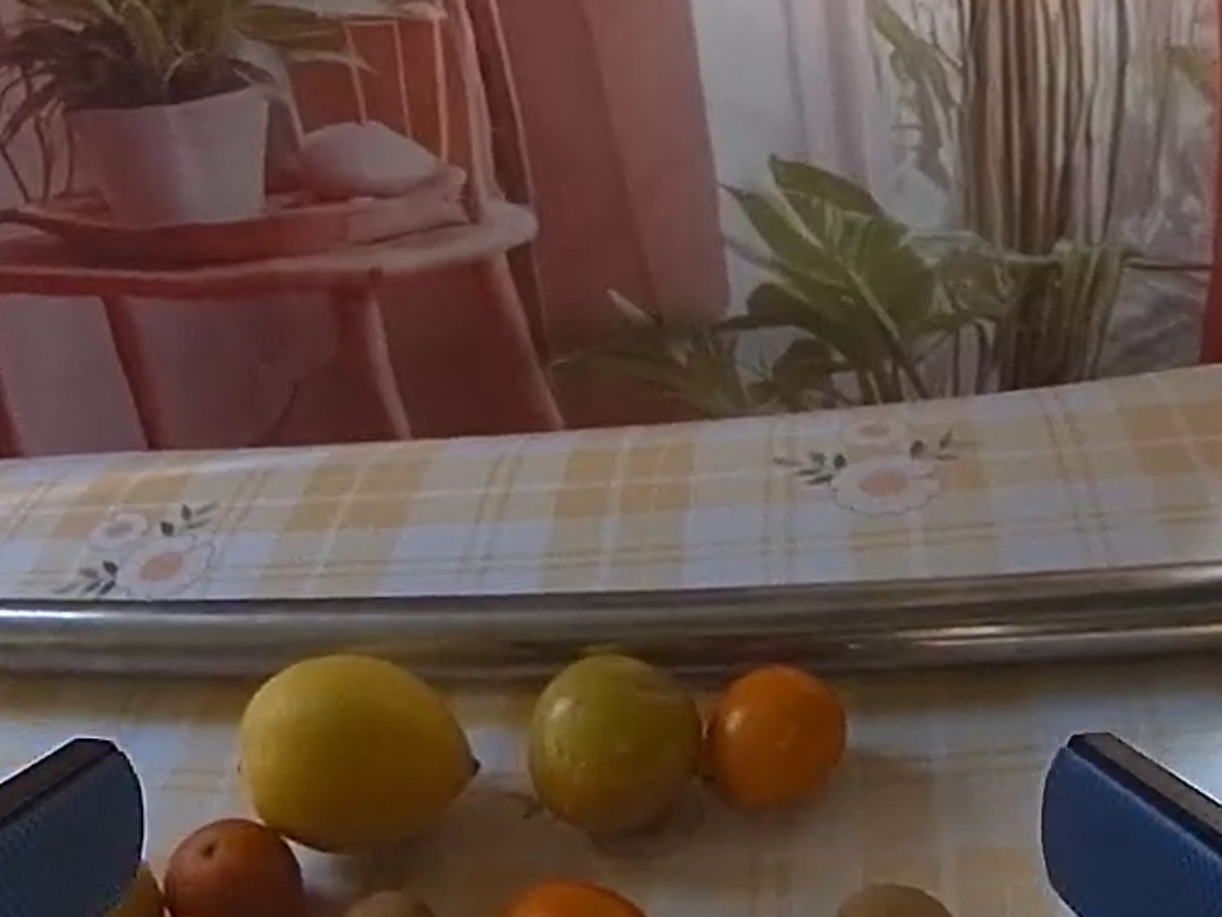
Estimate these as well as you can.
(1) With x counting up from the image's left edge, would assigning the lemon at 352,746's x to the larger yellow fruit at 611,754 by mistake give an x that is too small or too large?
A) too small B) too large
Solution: A
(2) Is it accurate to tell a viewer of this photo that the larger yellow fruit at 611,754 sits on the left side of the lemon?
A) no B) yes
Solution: A
